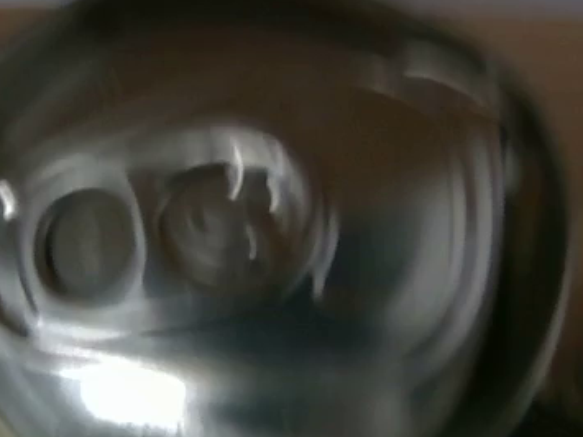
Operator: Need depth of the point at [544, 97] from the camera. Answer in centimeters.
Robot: 24.8 centimeters
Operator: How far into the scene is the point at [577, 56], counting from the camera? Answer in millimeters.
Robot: 260 millimeters
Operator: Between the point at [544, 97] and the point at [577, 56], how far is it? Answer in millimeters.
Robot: 29 millimeters
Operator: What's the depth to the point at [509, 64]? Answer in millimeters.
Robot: 256 millimeters
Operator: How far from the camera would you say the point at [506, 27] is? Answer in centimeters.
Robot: 26.6 centimeters
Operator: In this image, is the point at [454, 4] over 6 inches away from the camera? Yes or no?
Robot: yes
